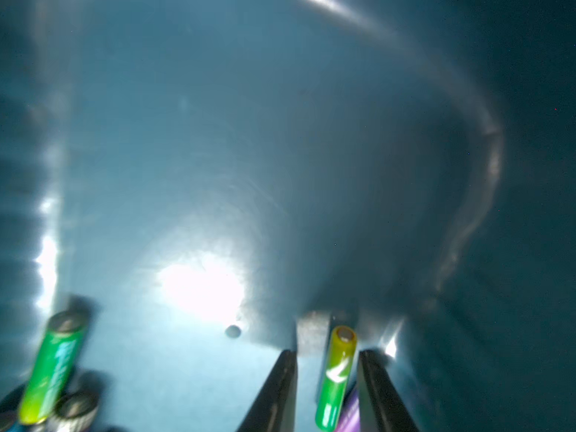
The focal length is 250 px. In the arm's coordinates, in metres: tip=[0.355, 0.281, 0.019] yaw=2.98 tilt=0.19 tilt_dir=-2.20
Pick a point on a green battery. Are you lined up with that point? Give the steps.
Green battery: at (335, 380)
Where the gripper would land: (321, 357)
Error right in the image ≈ 0.005 m
Error up in the image ≈ -0.006 m
Image right, in the arm's axes = (cos(yaw), sin(yaw)) = (cos(2.98), sin(2.98)) = (-0.987, 0.161)
Image up, in the arm's axes = (-sin(yaw), cos(yaw)) = (-0.161, -0.987)
Move = error right · image right + error up · image up = 0.005 · (-0.987, 0.161) + (-0.006) · (-0.161, -0.987) = (-0.004, 0.007) m
New position = tip + move = (0.355, 0.281) + (-0.004, 0.007) = (0.351, 0.288) m
Length of the move = √((-0.004)² + 0.007²) = 0.008 m
Lined up (within 0.02 m)? 0.008 < 0.02, so yes
